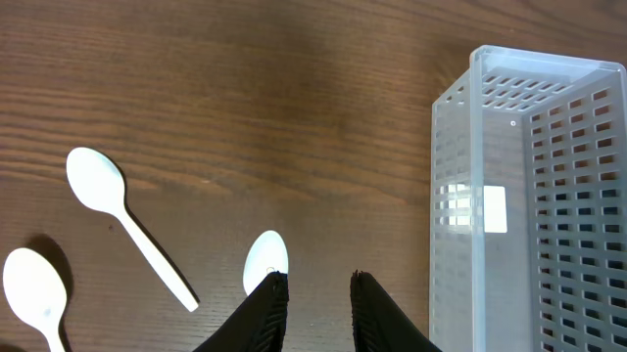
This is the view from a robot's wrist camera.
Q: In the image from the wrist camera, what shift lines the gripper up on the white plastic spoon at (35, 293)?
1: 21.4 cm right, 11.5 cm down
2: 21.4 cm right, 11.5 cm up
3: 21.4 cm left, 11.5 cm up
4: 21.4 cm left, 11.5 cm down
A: 4
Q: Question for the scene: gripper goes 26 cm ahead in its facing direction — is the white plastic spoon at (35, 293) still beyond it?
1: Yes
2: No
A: 2
